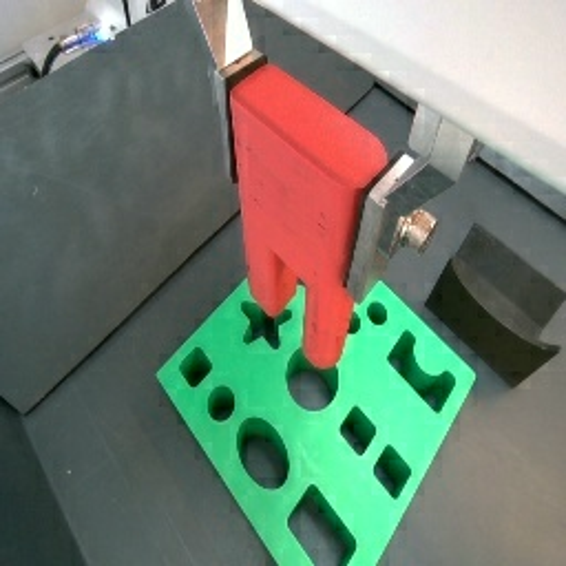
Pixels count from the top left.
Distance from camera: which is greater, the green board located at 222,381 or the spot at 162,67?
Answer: the spot at 162,67
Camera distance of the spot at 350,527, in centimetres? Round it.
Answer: about 29 cm
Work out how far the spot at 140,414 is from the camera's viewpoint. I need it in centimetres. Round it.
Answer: about 37 cm
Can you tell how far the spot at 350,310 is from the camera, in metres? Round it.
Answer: about 0.17 m
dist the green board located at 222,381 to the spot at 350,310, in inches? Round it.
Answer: about 8 in
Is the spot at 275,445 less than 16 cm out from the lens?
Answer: no
